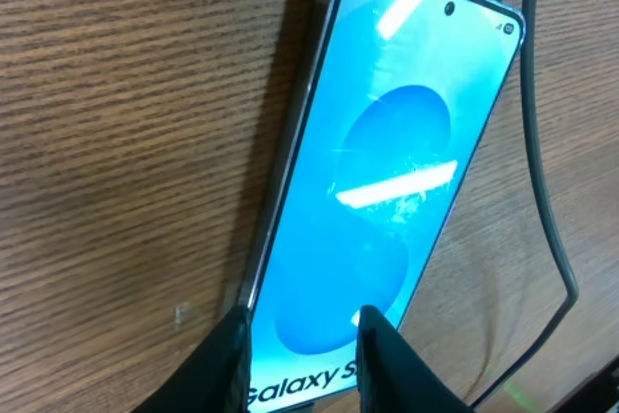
How far left/right, up/down and in/out from the fingertips is the phone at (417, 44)? I need it in centimeters. Count right and down and forward as positive.
2.8, -5.4, 4.0
